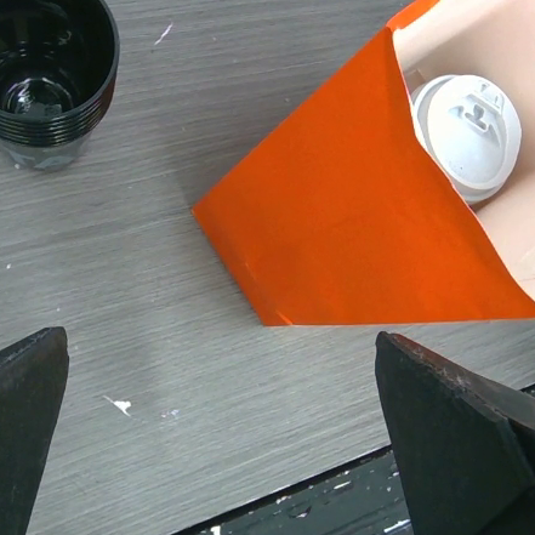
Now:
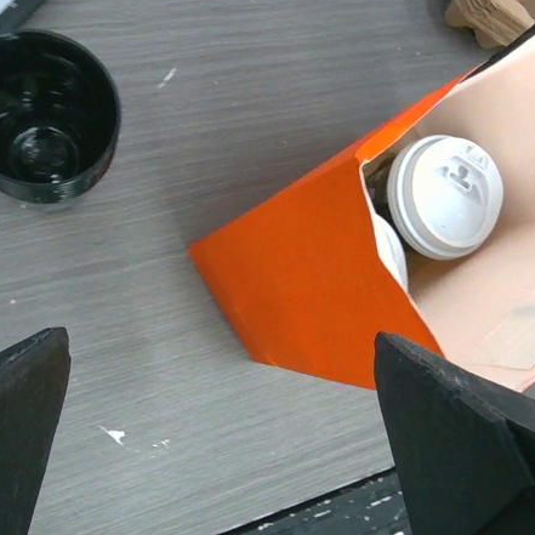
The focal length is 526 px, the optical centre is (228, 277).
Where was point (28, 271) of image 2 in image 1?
[24, 234]
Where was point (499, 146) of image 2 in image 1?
[514, 81]
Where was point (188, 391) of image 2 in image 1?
[197, 358]
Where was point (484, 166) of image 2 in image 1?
[500, 105]
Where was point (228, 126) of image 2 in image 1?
[229, 83]
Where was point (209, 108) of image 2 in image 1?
[208, 65]
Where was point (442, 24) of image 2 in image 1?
out of view
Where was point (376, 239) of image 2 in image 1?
[410, 124]
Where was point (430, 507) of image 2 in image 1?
on the gripper
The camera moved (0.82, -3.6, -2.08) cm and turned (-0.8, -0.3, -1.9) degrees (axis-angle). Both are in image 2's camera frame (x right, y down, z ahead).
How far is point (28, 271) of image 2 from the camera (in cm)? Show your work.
Same point in image 1: (24, 234)
Lens distortion: small
Without the rotation = (24, 234) rotated by (0.8, 0.3, 1.9) degrees = (29, 220)
Parallax in y = 220 − 271 = -51 px
Pixels from centre = 220 − 277 = -57 px
Depth = (focal length × move down − pixels from centre × move ahead) ÷ parallax = (526 × (-3.6) − (-57) × (-2.08)) ÷ (-51) = (-1893.6 − 118.56) ÷ (-51) = -2012.16 ÷ (-51) = 39.5 cm
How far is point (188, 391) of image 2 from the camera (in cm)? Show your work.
Same point in image 1: (197, 358)
Lens distortion: small
Without the rotation = (197, 358) rotated by (0.8, 0.3, 1.9) degrees = (197, 349)
Parallax in y = 349 − 391 = -42 px
Pixels from centre = 349 − 277 = 72 px
Depth = (focal length × move down − pixels from centre × move ahead) ÷ parallax = (526 × (-3.6) − 72 × (-2.08)) ÷ (-42) = (-1893.6 − (-149.76)) ÷ (-42) = -1743.84 ÷ (-42) = 41.5 cm
